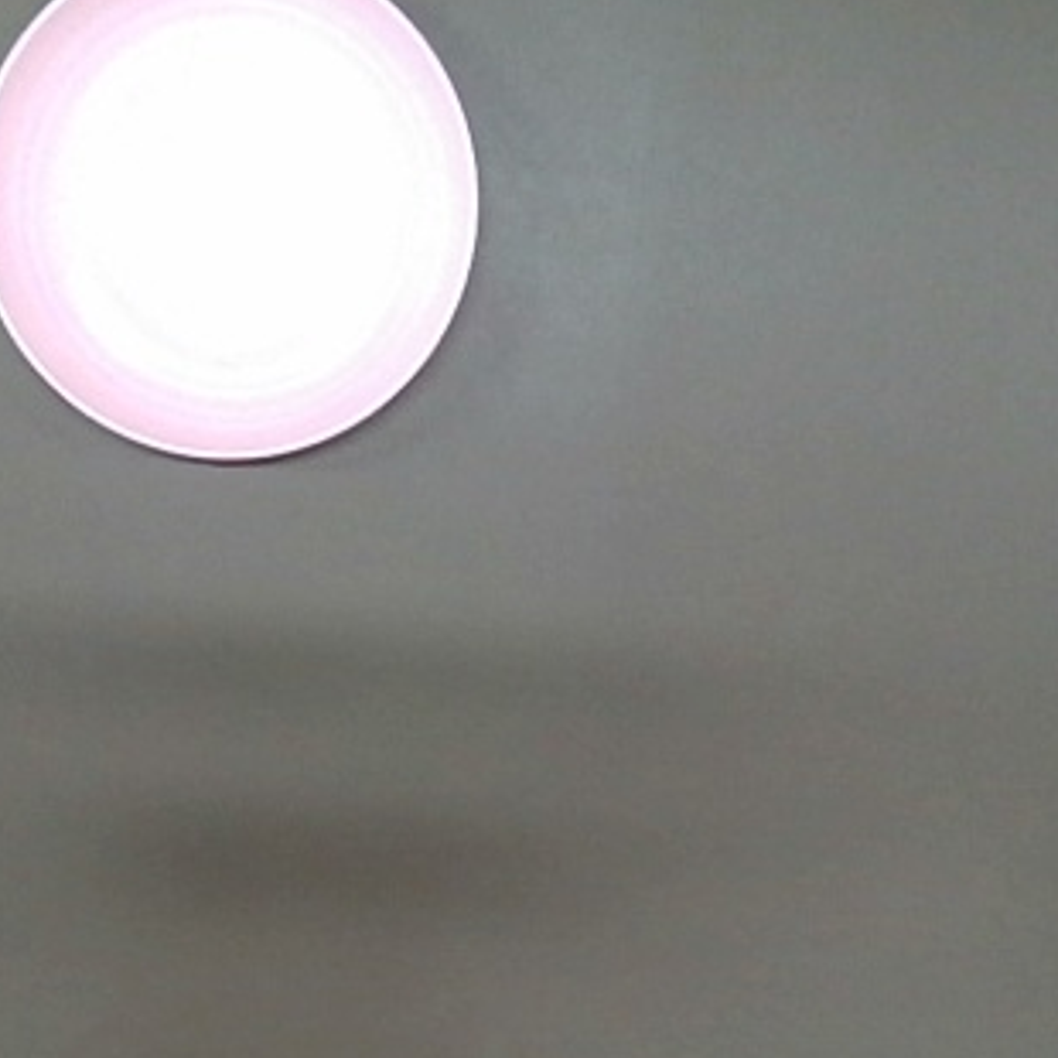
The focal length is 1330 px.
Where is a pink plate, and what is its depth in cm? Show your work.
Position in the image: (226, 179)
Opposite edges: (40, 13), (407, 380)
Span in pixels = sqrt((407 - 40)**2 + (380 - 13)**2) = 519 px
True span ~ 19.7 cm
Distance from the camera = focal length * true span / span in pixels = 1330 * 19.7 / 519 = 50.5 cm
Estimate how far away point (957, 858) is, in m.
0.585
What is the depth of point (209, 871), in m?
0.582
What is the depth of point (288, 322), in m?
0.537
